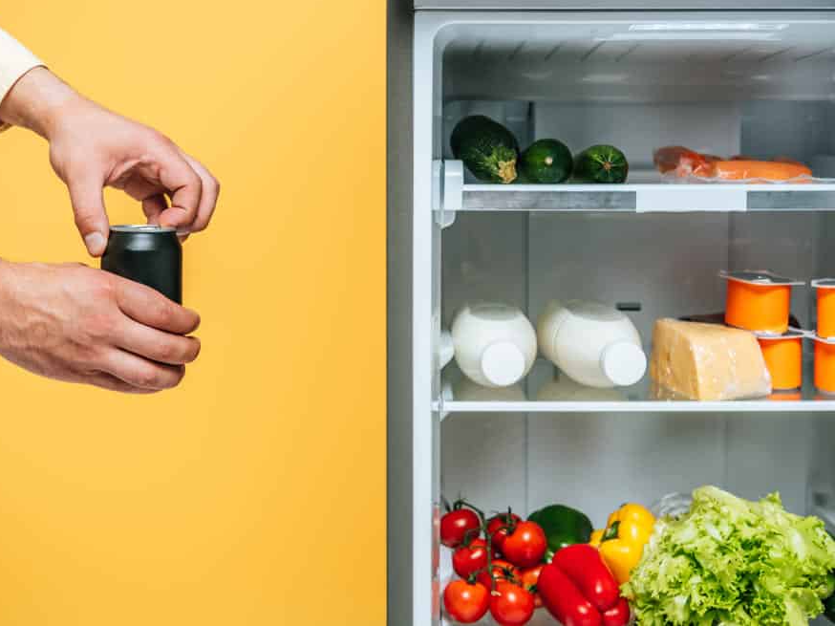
### Please work out how wide the orange yogurt cup at [758, 300] is. (Unit: centimetres) A rough figure will do. Don't use digits.
Six centimetres

### Whats the length of the yogurt cup foil lid at [760, 278]
(Unit: centimetres) A rough figure will do. Don't use digits.
Nine centimetres

### How wide do my fingers need to spread to hold the black soda can at [146, 257], in centimetres? A rough figure will do. Don't use digits.
Seven centimetres

